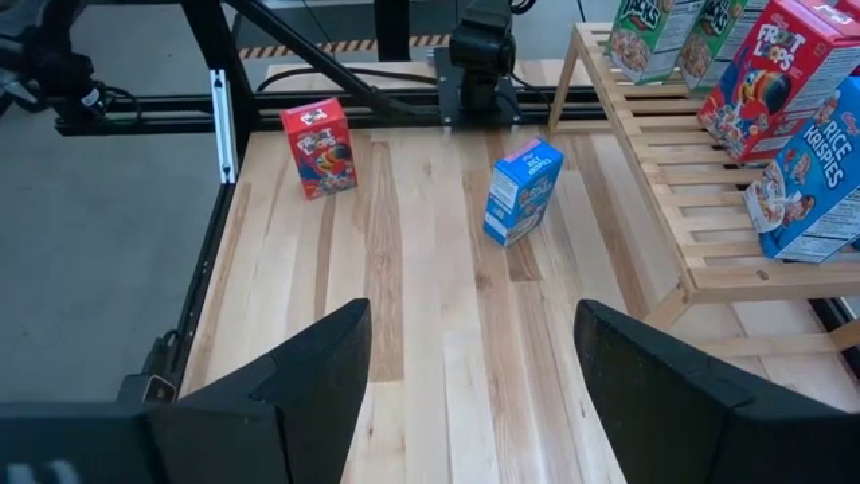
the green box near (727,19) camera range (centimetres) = 42.6
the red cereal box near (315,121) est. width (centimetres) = 7.4
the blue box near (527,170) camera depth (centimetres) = 48.0
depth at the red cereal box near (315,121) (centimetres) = 52.3
